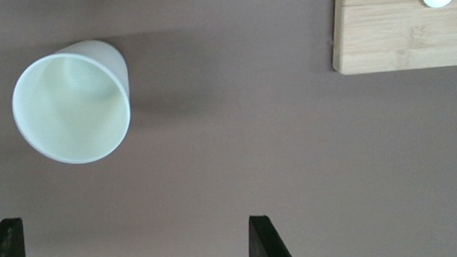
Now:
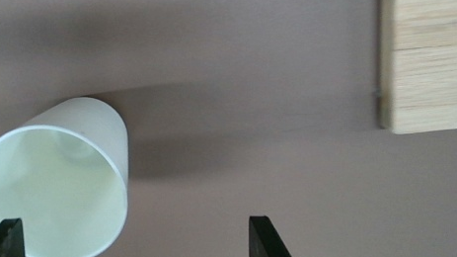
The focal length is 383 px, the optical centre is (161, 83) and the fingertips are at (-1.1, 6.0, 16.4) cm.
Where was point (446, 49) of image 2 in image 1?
[384, 6]
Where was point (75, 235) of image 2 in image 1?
[87, 144]
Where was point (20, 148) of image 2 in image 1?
[44, 77]
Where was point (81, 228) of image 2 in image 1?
[91, 140]
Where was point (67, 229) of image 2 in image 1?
[80, 141]
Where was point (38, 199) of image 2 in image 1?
[58, 118]
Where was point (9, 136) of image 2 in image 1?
[36, 65]
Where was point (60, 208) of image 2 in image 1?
[74, 126]
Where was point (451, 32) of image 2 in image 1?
out of view
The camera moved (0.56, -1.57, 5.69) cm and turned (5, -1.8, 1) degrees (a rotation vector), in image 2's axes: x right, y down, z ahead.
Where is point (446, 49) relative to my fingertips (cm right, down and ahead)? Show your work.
In image 1: (384, 6)
Lens distortion: small
With the camera's turn undone = (384, 6) rotated by (-5, 1.8, -1) degrees = (396, 35)
Shift in x = 396 - 446 = -50 px
Pixels from centre = 396 - 161 = 235 px
Depth = (focal length × move right - pixels from centre × move ahead) / shift = (383 × 0.56 - 235 × 5.69) / (-50) = (214.48 - 1337.15) / (-50) = -1122.67 / (-50) = 22.5 cm
Right of the camera ≈ 17.0 cm
Down from the camera ≈ -2.0 cm
Offset = (right, down, depth) - fingertips = (17.0, -2.0, 22.5) - (-1.1, 6.0, 16.4) = (18.1, -8.0, 6.1) cm
Between the fingers? no
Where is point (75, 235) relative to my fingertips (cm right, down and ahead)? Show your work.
In image 1: (87, 144)
Lens distortion: small
With the camera's turn undone = (87, 144) rotated by (-5, 1.8, -1) degrees = (100, 180)
Shift in y = 180 - 235 = -55 px
Pixels from centre = 180 - 83 = 97 px
Depth = (focal length × move down - pixels from centre × move ahead) / shift = (383 × (-1.57) - 97 × 5.69) / (-55) = (-601.31 - 551.93) / (-55) = -1153.24 / (-55) = 21.0 cm
Right of the camera = (x - centre x) × depth / focal length = (75 - 161) × 21.0 / 383 = -4.7 cm
Down from the camera = (y - centre y) × depth / focal length = (235 - 83) × 21.0 / 383 = 8.3 cm
Offset = (right, down, depth) - fingertips = (-4.7, 8.3, 21.0) - (-1.1, 6.0, 16.4) = (-3.6, 2.3, 4.6) cm
Between the fingers? no
